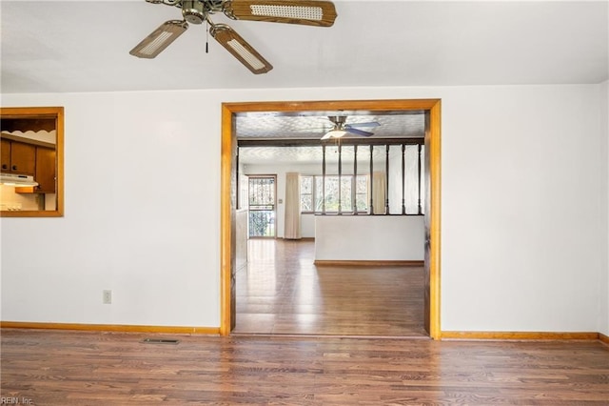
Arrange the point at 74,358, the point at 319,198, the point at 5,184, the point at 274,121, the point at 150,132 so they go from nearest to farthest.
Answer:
the point at 74,358 → the point at 150,132 → the point at 5,184 → the point at 274,121 → the point at 319,198

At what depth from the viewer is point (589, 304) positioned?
2.68m

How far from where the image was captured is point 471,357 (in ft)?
7.87

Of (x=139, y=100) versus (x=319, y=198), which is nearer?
(x=139, y=100)

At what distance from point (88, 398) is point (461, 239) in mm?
2931

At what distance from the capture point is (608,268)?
8.59ft

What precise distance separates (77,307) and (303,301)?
2.25 m

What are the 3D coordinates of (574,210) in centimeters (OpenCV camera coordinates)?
(229, 6, 268)

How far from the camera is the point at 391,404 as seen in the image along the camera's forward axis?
6.09ft

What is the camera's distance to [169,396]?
1936mm

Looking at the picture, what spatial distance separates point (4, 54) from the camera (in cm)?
214

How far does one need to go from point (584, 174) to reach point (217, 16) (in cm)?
310

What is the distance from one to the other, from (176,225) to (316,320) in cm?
163

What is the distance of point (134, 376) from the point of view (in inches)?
84.6

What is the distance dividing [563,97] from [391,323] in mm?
2493

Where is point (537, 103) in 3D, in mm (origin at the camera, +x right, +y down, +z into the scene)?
(1976, -845, 2678)

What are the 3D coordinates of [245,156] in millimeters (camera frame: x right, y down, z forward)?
(-1632, -1266, 8648)

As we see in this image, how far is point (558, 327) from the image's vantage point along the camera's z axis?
2688 millimetres

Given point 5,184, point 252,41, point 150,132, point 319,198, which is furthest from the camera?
point 319,198

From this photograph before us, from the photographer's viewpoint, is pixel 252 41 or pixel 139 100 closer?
pixel 252 41

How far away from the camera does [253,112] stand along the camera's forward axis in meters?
2.85

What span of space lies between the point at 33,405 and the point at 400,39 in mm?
3102

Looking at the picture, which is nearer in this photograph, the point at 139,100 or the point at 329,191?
the point at 139,100
